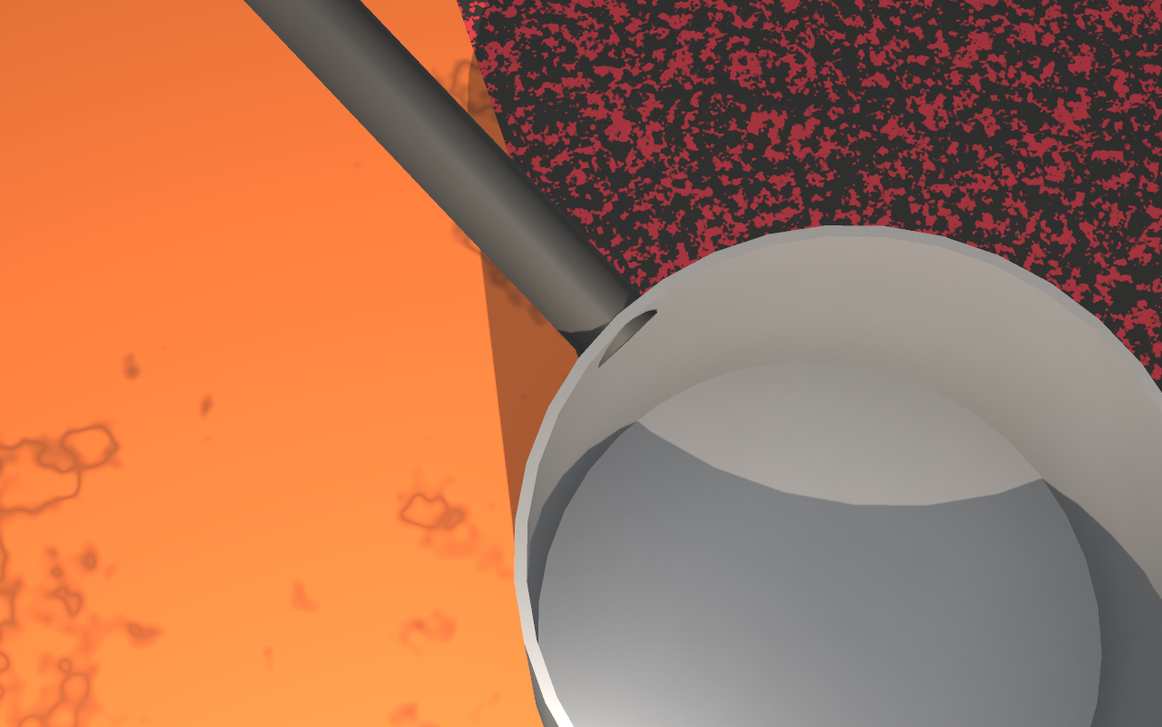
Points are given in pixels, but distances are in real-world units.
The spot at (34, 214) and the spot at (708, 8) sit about twenty-two centimetres from each other.
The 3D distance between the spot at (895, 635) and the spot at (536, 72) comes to twenty centimetres.
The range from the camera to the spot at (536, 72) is sixty-three centimetres.
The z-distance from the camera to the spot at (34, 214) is sixty-one centimetres.
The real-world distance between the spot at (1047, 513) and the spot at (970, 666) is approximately five centimetres.
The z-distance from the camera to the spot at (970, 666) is fifty-seven centimetres.
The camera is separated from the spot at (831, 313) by fifty-six centimetres.
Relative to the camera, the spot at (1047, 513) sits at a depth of fifty-nine centimetres.
